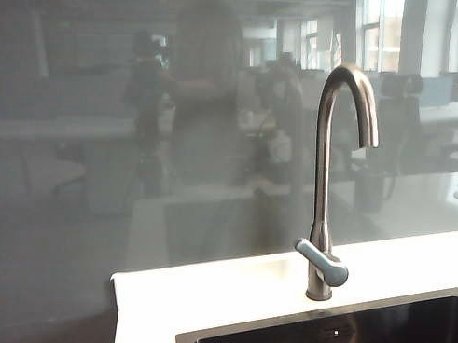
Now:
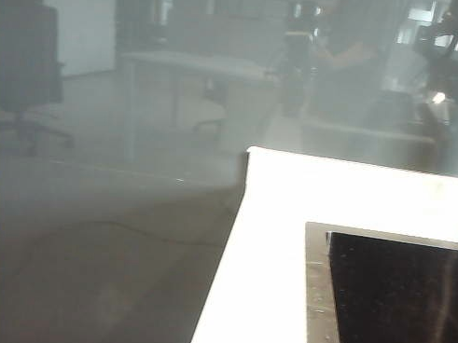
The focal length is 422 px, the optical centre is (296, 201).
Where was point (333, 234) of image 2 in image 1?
[200, 341]
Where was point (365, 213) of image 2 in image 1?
[228, 303]
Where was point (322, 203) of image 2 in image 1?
[190, 304]
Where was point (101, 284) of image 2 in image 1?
out of view
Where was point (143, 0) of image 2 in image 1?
out of view
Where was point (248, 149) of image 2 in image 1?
[112, 276]
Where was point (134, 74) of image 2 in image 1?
out of view
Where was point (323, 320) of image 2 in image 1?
out of view
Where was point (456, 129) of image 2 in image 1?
[284, 214]
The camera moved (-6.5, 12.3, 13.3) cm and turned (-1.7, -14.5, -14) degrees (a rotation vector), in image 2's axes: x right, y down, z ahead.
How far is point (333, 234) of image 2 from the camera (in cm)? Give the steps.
Same point in image 1: (200, 341)
Lens distortion: small
Without the rotation = (200, 341) rotated by (1.7, 14.5, 14) degrees = (280, 309)
Disparity in y = 309 - 234 = 75 px
Pixels from centre = 309 - 201 = 108 px
Depth = (focal length · move down - pixels from centre · move ahead) / disparity = (422 · 12.3 - 108 · 13.3) / 75 = (5190.6 - 1436.4) / 75 = 3754.2 / 75 = 50.1 cm
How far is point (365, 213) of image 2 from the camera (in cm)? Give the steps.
Same point in image 1: (228, 303)
Lens distortion: small
Without the rotation = (228, 303) rotated by (1.7, 14.5, 14) degrees = (314, 282)
Disparity in y = 282 - 213 = 69 px
Pixels from centre = 282 - 201 = 81 px
Depth = (focal length · move down - pixels from centre · move ahead) / disparity = (422 · 12.3 - 81 · 13.3) / 69 = (5190.6 - 1077.3) / 69 = 4113.3 / 69 = 59.6 cm
